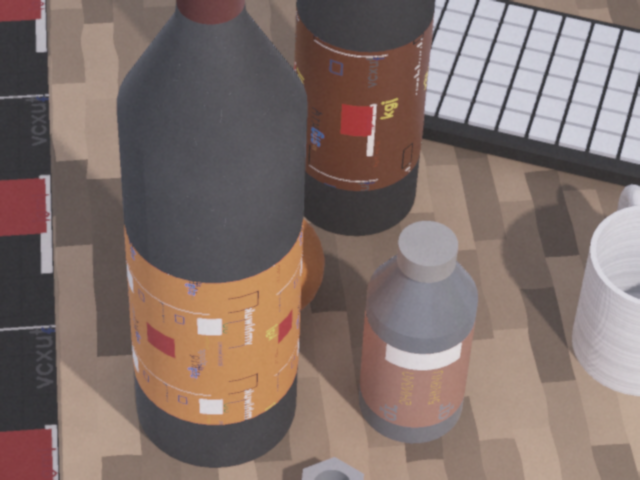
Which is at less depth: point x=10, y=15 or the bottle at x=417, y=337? The bottle at x=417, y=337.
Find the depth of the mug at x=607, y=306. Approximately 1044 millimetres.
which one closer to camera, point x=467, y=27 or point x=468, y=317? Point x=468, y=317.
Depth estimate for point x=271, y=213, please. Approximately 904 millimetres.
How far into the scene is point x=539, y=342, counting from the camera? Approximately 1106 millimetres.
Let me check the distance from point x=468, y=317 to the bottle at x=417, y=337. Approximately 29 millimetres.
